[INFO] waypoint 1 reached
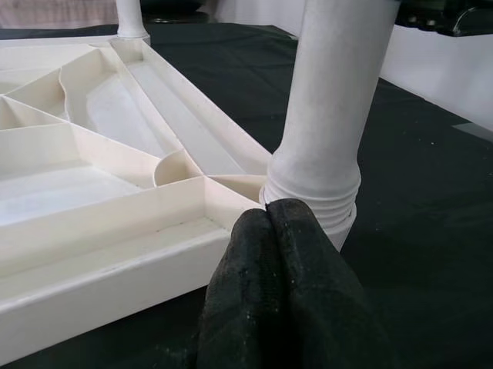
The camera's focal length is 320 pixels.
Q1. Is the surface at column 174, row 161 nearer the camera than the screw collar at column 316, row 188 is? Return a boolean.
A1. false

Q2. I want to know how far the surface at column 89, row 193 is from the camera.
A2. approximately 8 inches

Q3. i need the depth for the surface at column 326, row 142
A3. approximately 6 inches

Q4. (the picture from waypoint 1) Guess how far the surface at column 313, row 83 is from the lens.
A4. approximately 5 inches

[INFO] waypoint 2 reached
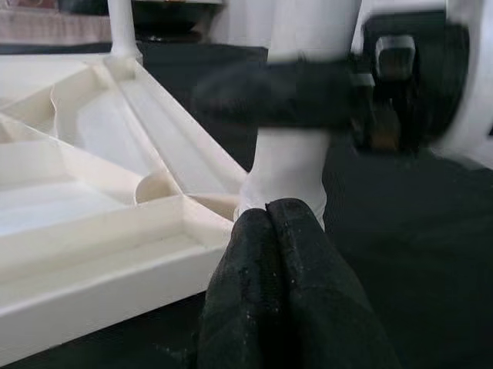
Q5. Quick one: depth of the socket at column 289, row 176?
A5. approximately 7 inches

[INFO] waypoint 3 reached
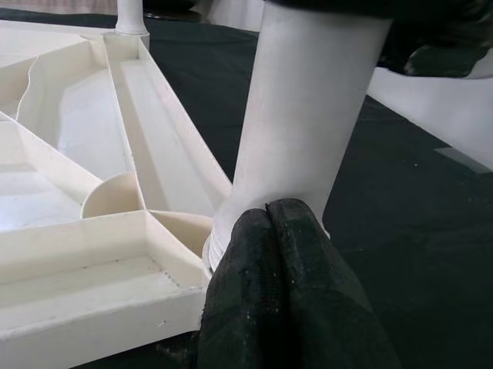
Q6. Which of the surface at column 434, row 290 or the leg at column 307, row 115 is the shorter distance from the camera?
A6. the leg at column 307, row 115

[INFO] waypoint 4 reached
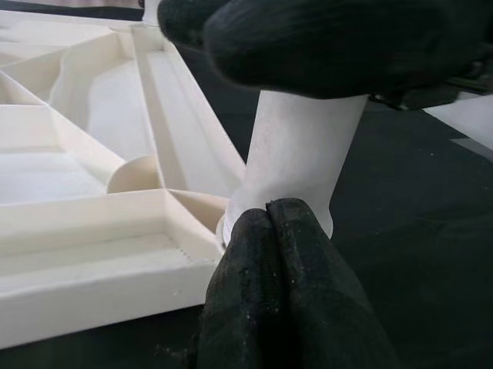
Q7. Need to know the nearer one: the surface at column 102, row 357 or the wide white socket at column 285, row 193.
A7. the wide white socket at column 285, row 193

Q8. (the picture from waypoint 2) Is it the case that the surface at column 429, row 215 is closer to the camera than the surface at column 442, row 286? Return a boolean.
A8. false

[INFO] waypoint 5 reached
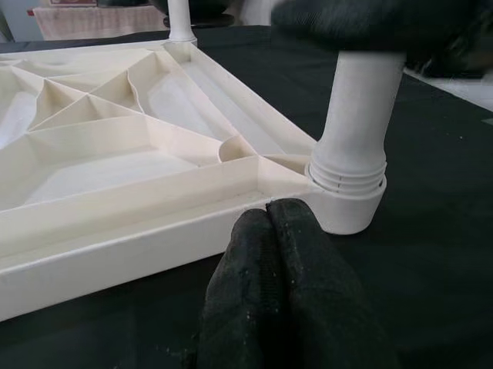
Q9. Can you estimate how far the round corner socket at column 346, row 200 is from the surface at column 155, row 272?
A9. approximately 5 inches

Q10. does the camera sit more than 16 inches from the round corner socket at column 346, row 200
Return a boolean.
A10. false

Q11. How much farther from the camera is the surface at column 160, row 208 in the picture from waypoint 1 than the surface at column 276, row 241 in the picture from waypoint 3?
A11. 4 inches

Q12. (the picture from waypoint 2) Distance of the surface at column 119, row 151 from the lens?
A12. approximately 11 inches

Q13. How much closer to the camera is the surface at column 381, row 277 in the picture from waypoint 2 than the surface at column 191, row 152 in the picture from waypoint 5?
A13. 2 inches

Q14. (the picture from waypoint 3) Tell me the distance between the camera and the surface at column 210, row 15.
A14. approximately 42 inches

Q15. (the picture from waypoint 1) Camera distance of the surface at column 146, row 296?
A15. approximately 6 inches

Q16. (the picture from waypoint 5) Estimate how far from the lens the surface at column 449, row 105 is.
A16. approximately 16 inches

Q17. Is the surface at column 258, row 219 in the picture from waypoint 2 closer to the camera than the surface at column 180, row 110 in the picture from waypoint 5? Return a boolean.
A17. true

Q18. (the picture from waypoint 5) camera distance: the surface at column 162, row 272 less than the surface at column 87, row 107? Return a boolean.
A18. true

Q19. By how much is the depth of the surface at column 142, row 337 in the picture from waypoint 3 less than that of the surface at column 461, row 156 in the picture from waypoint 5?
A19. 7 inches

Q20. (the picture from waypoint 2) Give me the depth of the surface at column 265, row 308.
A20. approximately 2 inches

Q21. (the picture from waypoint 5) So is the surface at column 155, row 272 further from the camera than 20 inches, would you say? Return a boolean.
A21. false

